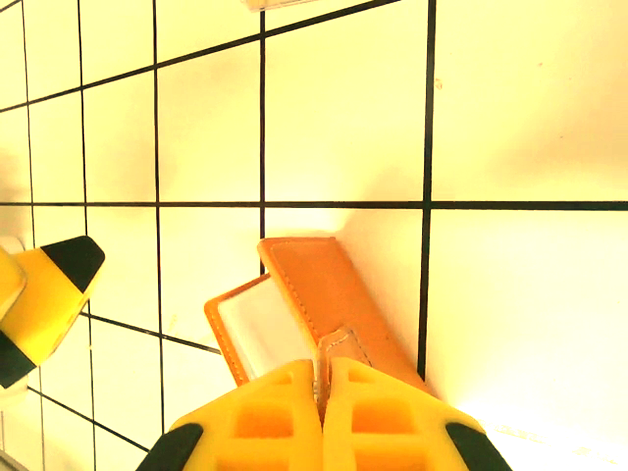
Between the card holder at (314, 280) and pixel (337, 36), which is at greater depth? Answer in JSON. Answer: {"value": "pixel (337, 36)"}
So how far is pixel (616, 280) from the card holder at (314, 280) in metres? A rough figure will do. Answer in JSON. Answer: {"value_m": 0.12}
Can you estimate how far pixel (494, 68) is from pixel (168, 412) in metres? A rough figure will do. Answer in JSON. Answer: {"value_m": 0.31}
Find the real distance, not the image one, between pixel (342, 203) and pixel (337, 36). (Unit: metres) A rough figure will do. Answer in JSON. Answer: {"value_m": 0.09}
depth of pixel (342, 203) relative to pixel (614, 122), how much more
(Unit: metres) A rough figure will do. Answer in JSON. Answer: {"value_m": 0.06}
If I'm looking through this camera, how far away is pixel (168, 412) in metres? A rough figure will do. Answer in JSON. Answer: {"value_m": 0.30}
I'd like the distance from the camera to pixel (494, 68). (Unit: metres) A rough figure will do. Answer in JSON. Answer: {"value_m": 0.17}
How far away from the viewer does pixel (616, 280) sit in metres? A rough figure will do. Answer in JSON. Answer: {"value_m": 0.15}
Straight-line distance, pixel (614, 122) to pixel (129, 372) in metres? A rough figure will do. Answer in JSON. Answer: {"value_m": 0.36}
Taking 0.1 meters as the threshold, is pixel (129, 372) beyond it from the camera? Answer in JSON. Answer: {"value": true}
